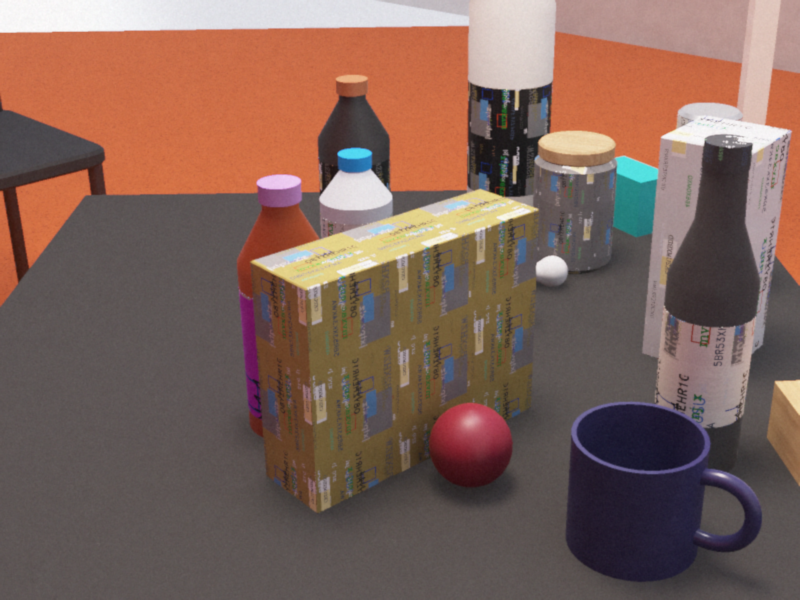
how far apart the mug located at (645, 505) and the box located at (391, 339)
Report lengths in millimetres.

About 194 mm.

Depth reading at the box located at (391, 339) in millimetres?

About 733 mm.

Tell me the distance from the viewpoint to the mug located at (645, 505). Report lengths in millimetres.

About 649 mm.

